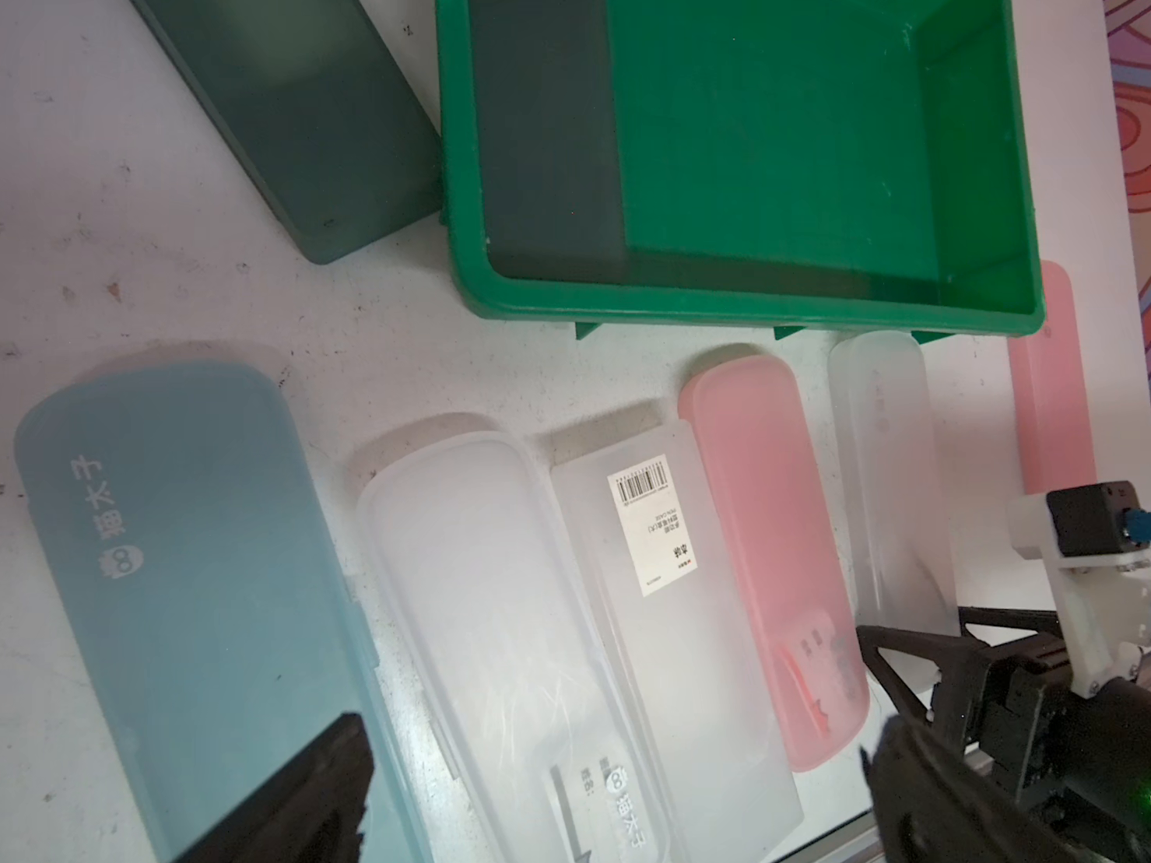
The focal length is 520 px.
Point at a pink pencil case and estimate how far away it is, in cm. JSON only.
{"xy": [738, 404], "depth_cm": 28.3}
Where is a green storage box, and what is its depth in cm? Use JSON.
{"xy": [718, 157], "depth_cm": 30.2}
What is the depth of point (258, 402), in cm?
18.8
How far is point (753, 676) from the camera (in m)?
0.27
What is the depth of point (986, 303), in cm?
35.8
